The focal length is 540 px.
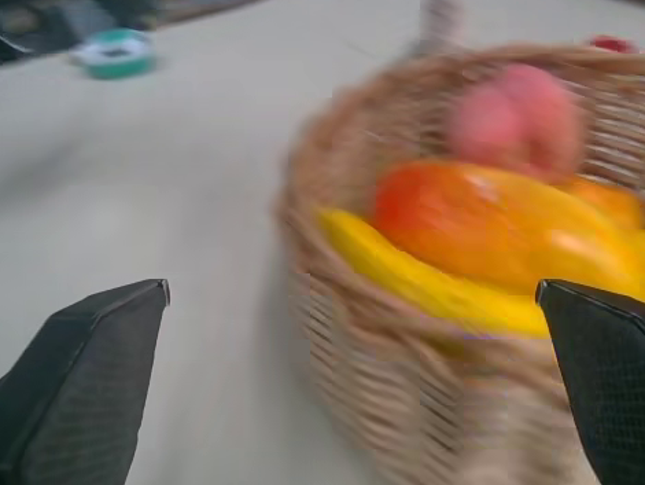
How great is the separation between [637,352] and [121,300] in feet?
0.242

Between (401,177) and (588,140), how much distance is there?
0.131 m

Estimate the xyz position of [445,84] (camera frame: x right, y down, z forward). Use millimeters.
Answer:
(65, -84, 289)

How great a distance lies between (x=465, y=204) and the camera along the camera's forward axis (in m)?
0.215

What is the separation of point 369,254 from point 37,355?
13.6 cm

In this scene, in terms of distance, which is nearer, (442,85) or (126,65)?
(442,85)

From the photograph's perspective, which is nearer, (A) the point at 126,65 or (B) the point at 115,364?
(B) the point at 115,364

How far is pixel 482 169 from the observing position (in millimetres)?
229

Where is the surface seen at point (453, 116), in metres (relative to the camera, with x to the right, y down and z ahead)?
(0.068, -0.066, 0.283)

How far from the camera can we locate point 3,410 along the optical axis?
59 millimetres

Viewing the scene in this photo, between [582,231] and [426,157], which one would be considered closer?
[582,231]

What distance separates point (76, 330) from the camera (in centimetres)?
7.1

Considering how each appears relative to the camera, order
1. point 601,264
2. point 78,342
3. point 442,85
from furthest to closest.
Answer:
point 442,85
point 601,264
point 78,342

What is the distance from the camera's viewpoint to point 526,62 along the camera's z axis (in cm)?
27.9

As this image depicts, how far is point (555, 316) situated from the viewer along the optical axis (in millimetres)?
98

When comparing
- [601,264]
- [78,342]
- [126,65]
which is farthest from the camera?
[126,65]

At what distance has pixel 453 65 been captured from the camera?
0.283 meters

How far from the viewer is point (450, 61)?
0.281 metres

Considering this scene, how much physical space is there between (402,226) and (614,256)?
0.082 metres

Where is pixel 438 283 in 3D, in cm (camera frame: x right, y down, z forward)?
(3.8, 1.3, 17.8)

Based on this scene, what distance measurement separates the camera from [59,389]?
0.062 meters

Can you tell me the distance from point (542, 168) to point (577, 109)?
4.6 cm

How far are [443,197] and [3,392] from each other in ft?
0.595
